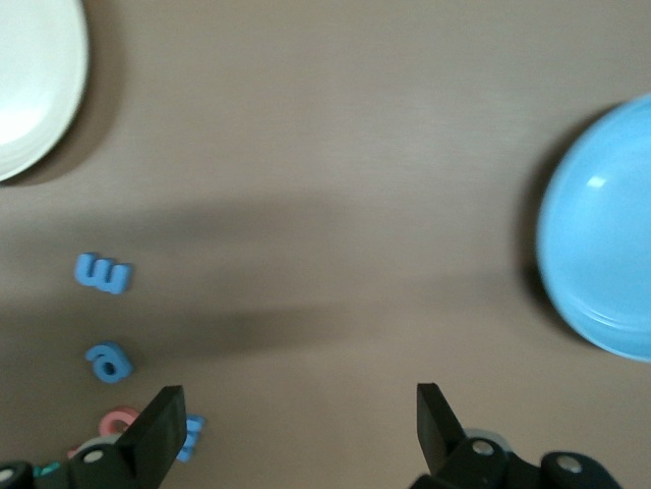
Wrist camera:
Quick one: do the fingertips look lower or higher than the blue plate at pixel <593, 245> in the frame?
lower

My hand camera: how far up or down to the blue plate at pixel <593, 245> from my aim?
up 4.4 cm

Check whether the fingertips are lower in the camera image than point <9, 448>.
no

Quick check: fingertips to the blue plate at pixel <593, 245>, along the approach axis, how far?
roughly 14.1 cm

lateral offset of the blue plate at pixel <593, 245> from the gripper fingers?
right 21.7 cm

